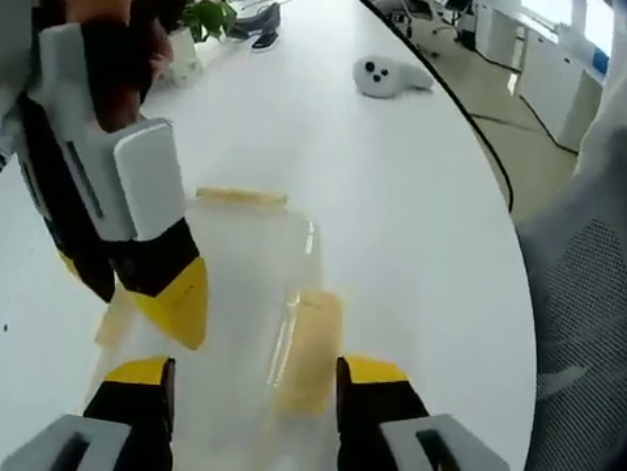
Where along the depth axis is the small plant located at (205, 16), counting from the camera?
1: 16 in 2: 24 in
1

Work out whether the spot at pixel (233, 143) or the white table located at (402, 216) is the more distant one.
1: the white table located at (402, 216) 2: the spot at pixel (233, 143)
2

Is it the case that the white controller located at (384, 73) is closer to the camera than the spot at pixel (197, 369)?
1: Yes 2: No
2

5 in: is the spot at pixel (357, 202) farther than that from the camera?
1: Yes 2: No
1

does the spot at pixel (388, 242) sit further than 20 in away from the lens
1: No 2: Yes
1

